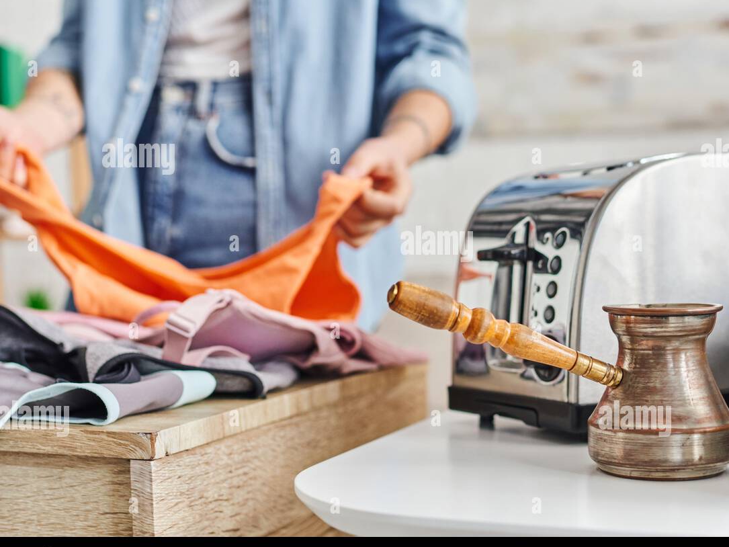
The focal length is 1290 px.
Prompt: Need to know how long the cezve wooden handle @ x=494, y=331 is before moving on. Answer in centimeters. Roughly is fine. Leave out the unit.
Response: 16

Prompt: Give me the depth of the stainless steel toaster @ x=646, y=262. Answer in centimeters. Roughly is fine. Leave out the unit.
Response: 93

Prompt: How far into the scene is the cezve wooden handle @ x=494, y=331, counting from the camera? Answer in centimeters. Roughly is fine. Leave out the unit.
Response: 82

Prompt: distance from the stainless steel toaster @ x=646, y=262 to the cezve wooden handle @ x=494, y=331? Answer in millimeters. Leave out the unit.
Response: 165

